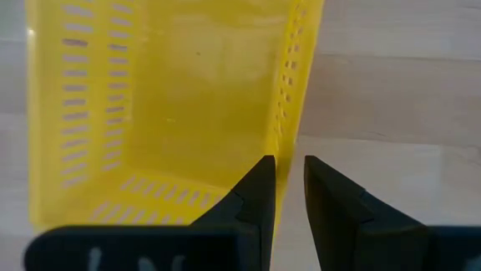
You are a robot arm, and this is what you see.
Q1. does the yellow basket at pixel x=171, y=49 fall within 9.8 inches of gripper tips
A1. yes

